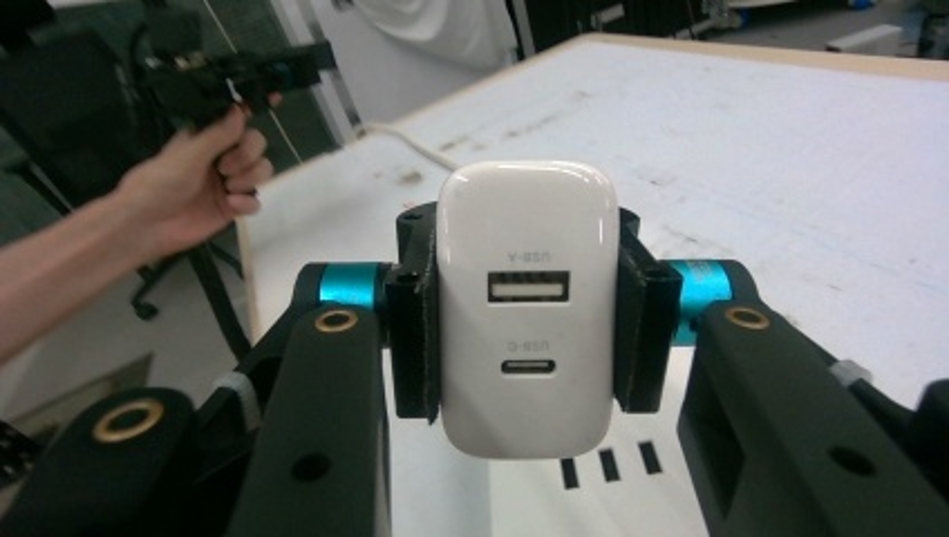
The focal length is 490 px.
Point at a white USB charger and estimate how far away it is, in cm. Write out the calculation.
Pixel: (529, 307)
Endpoints: (528, 162), (528, 457)
Size in pixels = 457 - 162 = 295 px
Real size ≈ 5.7 cm
Depth = focal length · real size / size in pixels = 490 · 5.7 / 295 = 9.5 cm
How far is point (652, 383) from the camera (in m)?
0.090
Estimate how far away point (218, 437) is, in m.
0.065
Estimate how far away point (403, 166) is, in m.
0.509
